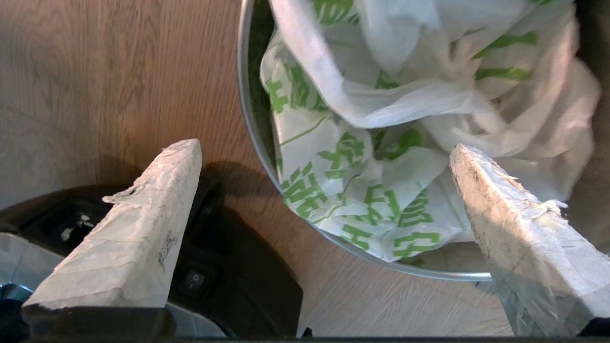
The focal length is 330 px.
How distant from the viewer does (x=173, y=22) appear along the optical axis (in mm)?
440

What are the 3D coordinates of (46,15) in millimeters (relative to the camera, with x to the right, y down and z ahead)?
(-381, -230, 471)

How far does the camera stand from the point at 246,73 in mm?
141

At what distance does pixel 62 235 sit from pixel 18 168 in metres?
0.429

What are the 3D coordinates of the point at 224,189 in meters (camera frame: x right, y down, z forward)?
(-0.137, 0.031, 0.556)

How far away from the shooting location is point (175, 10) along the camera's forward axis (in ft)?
1.419

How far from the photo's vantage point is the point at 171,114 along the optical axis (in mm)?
508

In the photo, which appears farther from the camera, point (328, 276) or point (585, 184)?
point (328, 276)

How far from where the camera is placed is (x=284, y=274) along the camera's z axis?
60.1 cm

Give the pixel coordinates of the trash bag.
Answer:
(380, 155)

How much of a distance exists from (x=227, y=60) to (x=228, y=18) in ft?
0.174

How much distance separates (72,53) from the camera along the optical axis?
19.39 inches

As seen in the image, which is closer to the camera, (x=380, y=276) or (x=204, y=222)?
(x=204, y=222)

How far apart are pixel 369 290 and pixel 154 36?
58.1 cm

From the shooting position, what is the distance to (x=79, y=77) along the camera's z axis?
0.510 meters

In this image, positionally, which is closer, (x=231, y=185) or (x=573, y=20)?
(x=573, y=20)

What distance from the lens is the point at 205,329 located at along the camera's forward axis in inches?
13.51

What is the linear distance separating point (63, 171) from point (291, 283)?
1.599 feet
